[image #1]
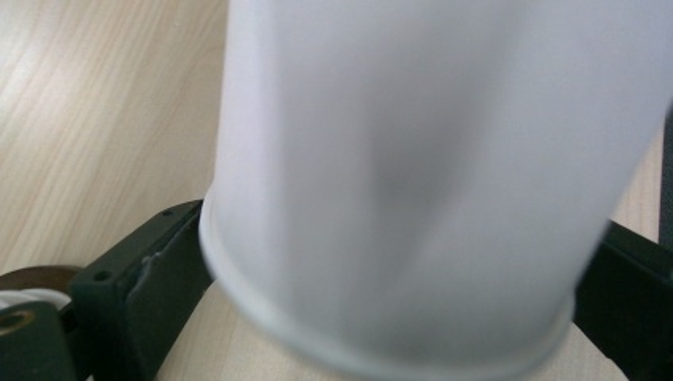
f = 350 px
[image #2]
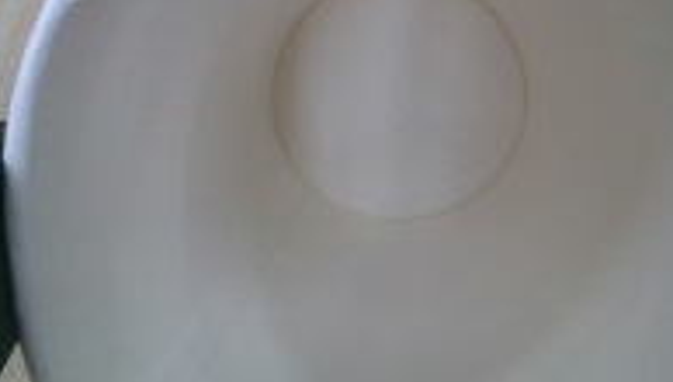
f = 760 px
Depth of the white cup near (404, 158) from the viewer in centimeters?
Approximately 14.5 cm.
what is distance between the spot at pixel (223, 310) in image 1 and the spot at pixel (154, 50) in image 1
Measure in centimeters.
I get 15.9 cm.
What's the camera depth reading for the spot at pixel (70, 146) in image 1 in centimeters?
19.5 cm, roughly.
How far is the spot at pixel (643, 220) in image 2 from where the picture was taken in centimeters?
Looks like 9.6 cm.
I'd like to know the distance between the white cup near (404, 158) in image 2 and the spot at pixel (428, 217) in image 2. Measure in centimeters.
~1.2 cm
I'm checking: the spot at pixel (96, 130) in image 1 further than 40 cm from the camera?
No.
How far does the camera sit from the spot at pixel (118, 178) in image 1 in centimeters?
Around 19.0 cm.
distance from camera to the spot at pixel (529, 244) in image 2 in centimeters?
Close to 11.9 cm.
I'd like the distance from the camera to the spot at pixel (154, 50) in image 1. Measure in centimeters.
That's 20.7 cm.
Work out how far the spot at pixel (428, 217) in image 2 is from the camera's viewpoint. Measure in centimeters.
Approximately 14.6 cm.
